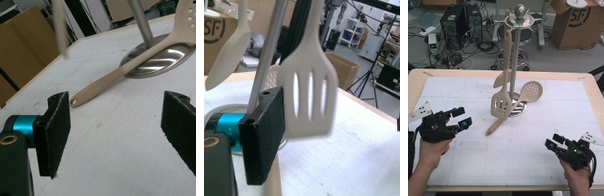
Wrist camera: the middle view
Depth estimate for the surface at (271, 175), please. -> 27.1cm
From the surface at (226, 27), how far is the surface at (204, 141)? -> 190.3cm
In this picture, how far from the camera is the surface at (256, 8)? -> 282.8cm
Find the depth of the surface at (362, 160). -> 38.8cm
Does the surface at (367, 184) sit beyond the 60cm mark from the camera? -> No
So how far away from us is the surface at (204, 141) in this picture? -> 6.7cm
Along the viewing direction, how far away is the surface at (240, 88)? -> 49.9cm
